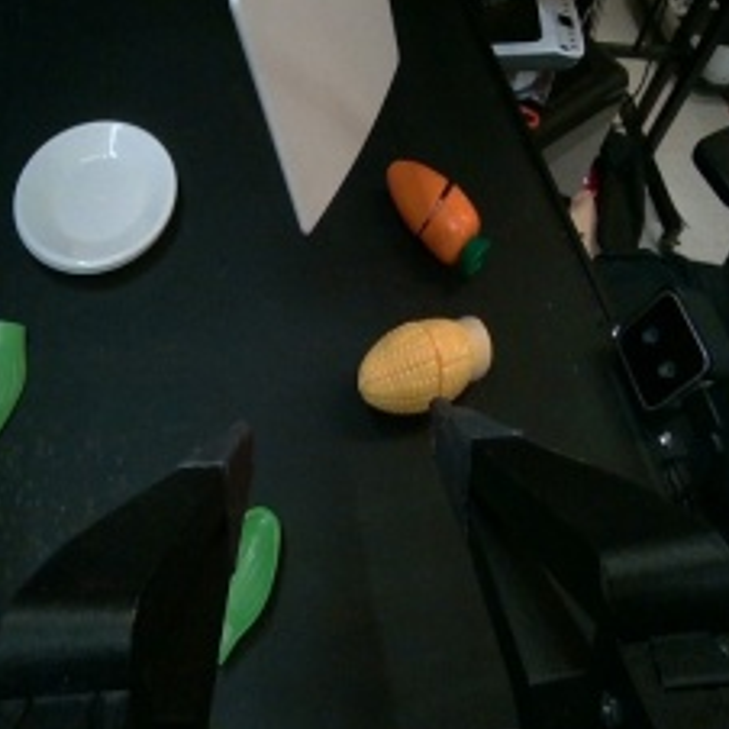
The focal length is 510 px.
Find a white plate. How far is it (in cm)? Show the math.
Pixel: (95, 195)
Edges: (14, 196), (175, 196)
Size in pixels = 175 − 14 = 161 px
True size ≈ 10.1 cm
Depth = focal length × true size ÷ size in pixels = 510 × 10.1 ÷ 161 = 32.0 cm
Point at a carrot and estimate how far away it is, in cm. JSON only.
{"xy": [437, 211], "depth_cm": 33.5}
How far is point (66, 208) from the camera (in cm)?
33.1
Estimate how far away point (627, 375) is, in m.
0.333
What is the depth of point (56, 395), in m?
0.285
